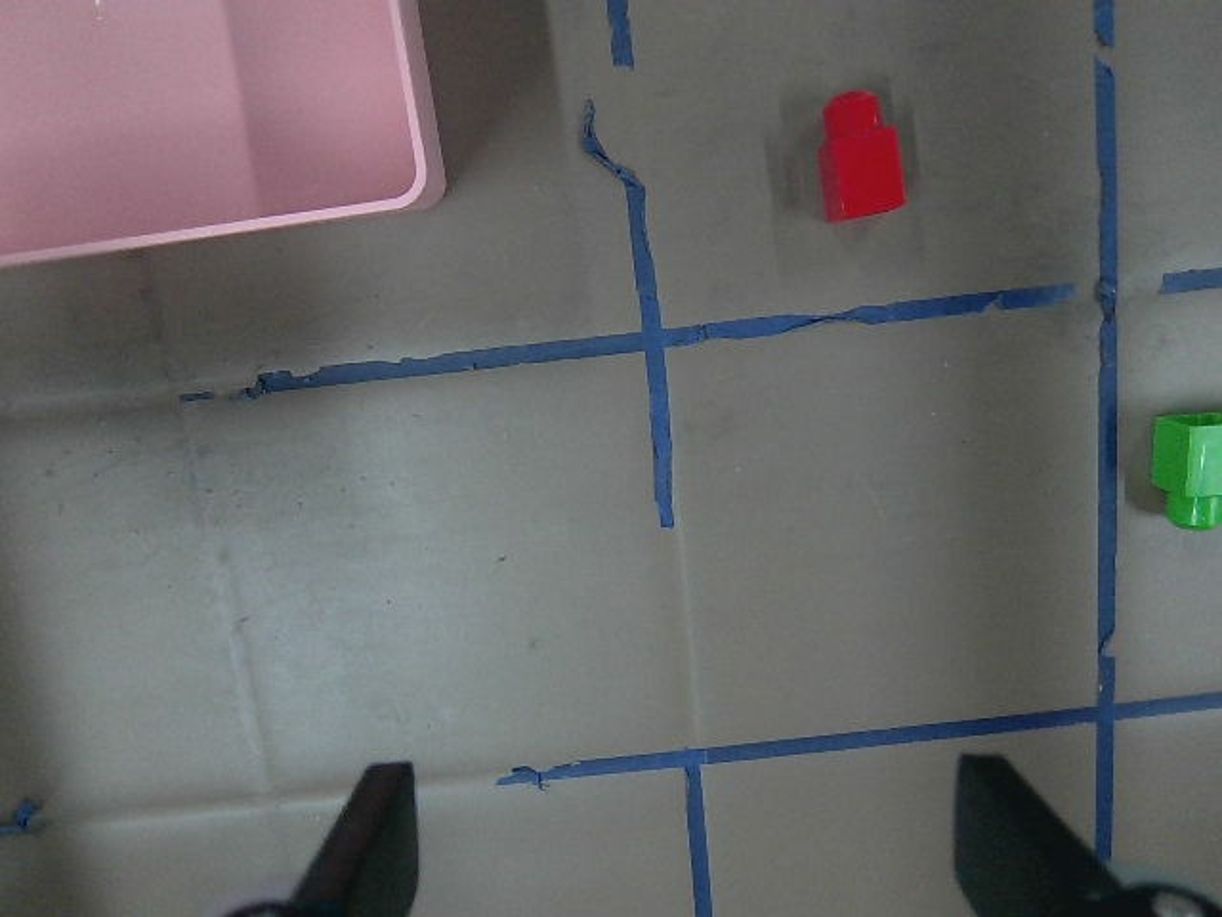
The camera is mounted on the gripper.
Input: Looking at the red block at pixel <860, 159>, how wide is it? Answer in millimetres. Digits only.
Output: 37
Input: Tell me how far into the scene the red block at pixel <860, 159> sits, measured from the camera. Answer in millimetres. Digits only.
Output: 418
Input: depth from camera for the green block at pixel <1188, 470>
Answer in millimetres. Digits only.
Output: 449
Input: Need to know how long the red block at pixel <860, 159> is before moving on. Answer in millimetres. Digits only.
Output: 60
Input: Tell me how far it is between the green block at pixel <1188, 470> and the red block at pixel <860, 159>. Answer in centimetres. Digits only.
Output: 23
